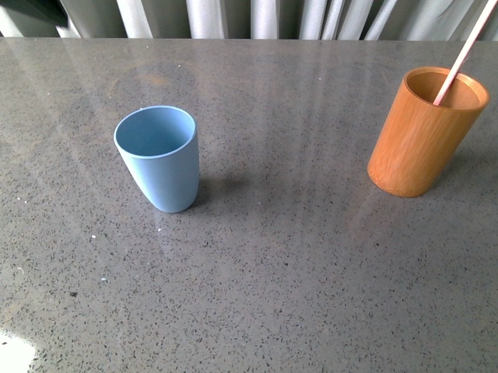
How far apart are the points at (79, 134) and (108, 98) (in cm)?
9.4
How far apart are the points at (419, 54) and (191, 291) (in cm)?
64.7
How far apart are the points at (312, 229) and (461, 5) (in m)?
0.600
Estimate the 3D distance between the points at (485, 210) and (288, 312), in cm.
28.4
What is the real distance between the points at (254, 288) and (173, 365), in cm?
9.8
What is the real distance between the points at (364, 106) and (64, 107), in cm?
49.5
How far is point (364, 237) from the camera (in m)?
0.348
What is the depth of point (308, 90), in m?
0.536
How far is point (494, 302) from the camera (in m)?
0.303
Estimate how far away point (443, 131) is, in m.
0.307
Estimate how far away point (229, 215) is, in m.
0.363
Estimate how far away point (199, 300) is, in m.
0.300
